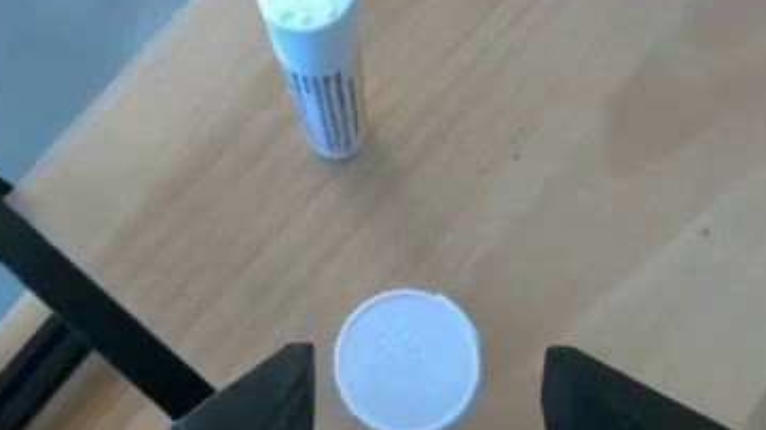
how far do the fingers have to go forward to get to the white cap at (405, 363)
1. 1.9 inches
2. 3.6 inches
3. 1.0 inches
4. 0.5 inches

4

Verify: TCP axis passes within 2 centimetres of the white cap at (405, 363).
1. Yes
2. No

1

